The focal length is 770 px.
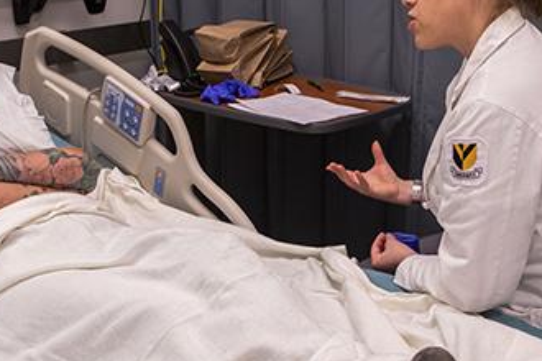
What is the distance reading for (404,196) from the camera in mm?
2054

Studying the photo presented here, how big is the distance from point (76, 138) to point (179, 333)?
1326 millimetres

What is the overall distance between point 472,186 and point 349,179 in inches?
19.3

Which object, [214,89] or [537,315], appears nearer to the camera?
[537,315]

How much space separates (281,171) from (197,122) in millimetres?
401

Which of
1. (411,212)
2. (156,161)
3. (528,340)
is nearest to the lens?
(528,340)

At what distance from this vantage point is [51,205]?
1.88 m

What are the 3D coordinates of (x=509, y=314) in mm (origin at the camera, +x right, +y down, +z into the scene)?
(524, 295, 1746)

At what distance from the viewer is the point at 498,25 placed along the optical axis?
1.74 metres

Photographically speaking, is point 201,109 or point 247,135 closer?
point 201,109

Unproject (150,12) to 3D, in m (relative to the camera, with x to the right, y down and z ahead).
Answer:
(-0.55, -0.77, 3.48)

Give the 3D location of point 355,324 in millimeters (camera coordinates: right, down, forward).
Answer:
(174, 298, 1614)

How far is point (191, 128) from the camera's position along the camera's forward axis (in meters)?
3.03

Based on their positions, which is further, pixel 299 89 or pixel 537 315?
pixel 299 89

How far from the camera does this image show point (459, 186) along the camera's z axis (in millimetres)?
1622

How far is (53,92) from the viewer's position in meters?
2.57

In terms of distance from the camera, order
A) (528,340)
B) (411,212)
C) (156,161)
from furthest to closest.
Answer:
(411,212) → (156,161) → (528,340)

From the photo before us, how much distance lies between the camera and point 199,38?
283 centimetres

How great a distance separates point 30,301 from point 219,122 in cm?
178

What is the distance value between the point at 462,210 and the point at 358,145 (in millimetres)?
1297

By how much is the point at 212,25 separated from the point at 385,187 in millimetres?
1371

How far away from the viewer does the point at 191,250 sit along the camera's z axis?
5.29 feet

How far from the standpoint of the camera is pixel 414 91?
266cm
